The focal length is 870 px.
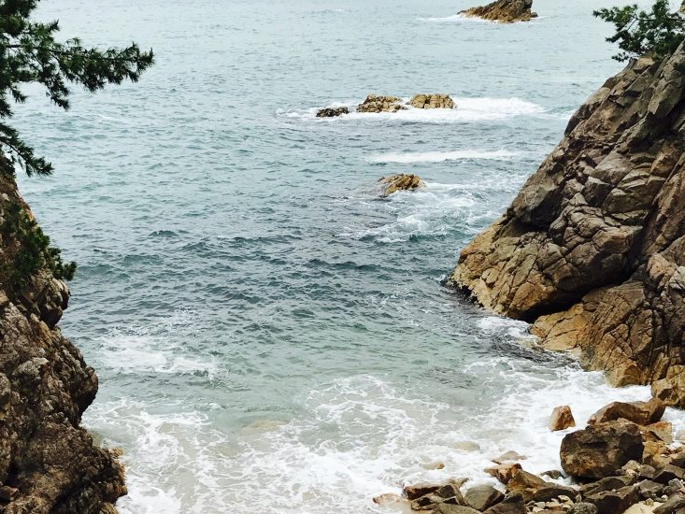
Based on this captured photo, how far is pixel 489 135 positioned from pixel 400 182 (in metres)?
17.3

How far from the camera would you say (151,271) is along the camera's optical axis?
38397 mm

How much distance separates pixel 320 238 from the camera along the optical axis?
42.2 meters

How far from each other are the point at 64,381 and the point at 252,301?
622 inches

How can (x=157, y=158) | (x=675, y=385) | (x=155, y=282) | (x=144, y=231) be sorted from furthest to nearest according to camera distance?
(x=157, y=158) → (x=144, y=231) → (x=155, y=282) → (x=675, y=385)

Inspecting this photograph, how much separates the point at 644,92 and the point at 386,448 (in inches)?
686

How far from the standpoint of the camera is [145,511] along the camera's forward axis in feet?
69.0

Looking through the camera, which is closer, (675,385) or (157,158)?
(675,385)

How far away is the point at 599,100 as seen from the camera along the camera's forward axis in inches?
1367

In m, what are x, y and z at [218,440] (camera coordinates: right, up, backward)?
(-3.54, -5.23, -24.63)

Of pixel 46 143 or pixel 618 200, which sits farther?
pixel 46 143

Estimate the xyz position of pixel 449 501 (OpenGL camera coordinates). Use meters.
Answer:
(2.54, -5.78, -20.63)

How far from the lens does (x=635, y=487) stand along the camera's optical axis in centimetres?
1984

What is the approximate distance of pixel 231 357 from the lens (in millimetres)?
30092

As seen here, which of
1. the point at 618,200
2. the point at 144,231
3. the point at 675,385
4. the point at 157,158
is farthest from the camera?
the point at 157,158

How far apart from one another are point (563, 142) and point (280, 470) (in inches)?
758

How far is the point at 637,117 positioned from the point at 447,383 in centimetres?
1267

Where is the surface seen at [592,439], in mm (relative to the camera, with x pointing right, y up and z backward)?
(6226, -4548, -21827)

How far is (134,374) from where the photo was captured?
28.7 meters

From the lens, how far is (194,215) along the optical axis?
1841 inches

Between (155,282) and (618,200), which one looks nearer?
(618,200)

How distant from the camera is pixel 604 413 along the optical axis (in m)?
24.4

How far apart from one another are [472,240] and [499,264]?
4266mm
